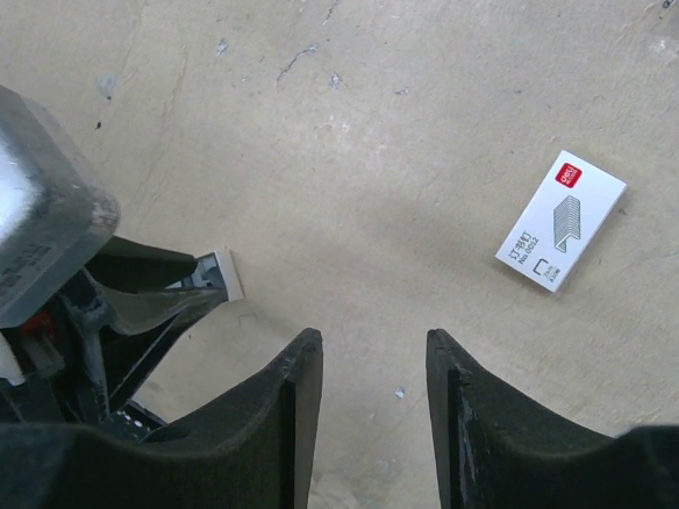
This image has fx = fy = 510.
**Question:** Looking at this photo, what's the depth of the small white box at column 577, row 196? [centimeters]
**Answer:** Roughly 21.3 centimeters.

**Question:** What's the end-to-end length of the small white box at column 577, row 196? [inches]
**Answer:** Roughly 2.1 inches.

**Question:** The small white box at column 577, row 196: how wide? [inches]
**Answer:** Roughly 1.2 inches.

